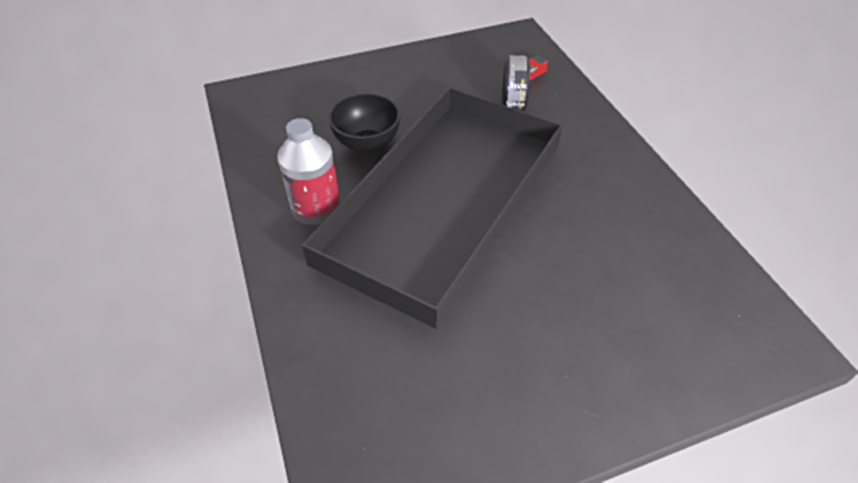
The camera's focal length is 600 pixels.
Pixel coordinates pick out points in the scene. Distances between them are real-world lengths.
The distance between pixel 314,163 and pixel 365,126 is 21.3 cm.
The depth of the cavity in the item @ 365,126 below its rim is 4.6 cm.
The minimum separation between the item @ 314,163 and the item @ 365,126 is 6.4 cm.
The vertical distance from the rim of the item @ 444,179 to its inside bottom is 3.7 cm.
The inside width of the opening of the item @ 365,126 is 9.7 cm.
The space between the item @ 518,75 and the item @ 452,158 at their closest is 0.9 cm.
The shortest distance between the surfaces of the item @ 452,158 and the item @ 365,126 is 1.6 cm.
